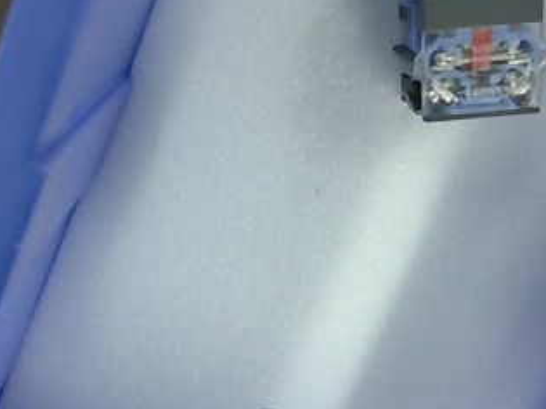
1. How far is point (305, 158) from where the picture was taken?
26.1cm.
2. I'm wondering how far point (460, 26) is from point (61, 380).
17.6cm.
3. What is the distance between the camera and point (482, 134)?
26.1cm.
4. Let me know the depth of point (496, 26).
22.0cm.
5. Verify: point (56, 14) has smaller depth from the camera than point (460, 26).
Yes.
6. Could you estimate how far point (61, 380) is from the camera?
27.9cm.
